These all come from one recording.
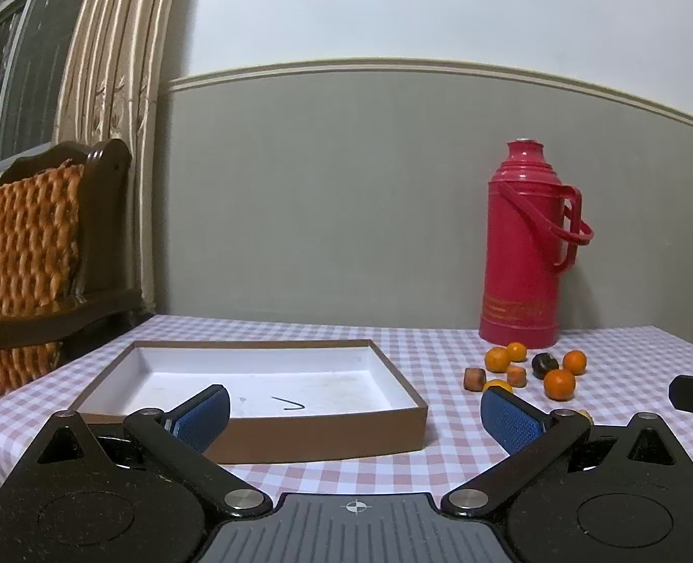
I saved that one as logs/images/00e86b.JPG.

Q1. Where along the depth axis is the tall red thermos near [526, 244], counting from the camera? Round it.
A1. 58 cm

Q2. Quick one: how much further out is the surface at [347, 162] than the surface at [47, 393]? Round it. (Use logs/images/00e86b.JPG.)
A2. 39 cm

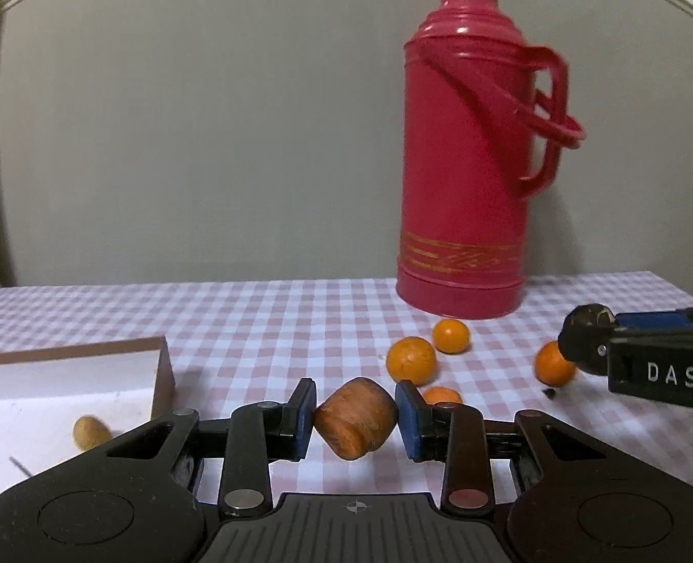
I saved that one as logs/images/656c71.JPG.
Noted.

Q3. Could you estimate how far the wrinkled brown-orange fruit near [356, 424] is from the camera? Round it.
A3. 12 cm

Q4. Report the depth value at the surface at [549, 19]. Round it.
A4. 40 cm

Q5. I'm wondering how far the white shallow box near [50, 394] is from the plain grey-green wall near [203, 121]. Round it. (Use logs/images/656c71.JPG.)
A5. 38 cm

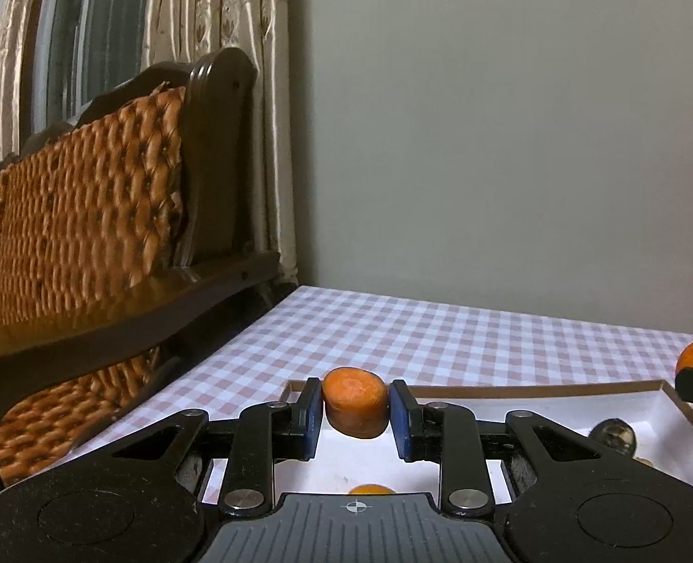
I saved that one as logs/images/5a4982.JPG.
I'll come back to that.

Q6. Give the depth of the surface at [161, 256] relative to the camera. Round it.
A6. 50 cm

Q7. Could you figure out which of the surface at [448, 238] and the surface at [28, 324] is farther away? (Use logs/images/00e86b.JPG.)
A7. the surface at [448, 238]

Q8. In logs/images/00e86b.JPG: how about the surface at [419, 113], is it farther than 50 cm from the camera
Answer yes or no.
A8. yes

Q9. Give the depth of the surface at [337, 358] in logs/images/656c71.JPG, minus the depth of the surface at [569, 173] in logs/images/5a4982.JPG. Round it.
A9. -14 cm

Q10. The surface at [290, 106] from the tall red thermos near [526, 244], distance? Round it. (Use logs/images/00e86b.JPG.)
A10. 54 cm

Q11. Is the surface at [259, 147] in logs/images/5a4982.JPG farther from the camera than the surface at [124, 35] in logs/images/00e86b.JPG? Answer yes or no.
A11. no

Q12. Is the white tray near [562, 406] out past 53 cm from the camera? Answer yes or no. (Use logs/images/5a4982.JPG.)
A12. no

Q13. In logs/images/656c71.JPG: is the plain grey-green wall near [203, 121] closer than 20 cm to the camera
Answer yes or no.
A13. no

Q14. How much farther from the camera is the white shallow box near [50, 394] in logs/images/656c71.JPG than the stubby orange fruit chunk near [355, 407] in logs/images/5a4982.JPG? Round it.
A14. 10 cm

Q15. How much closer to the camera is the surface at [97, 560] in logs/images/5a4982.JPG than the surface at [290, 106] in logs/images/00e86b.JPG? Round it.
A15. 71 cm

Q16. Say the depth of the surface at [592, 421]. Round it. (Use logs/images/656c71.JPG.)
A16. 22 cm

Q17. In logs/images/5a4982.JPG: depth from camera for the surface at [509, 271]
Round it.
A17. 54 cm

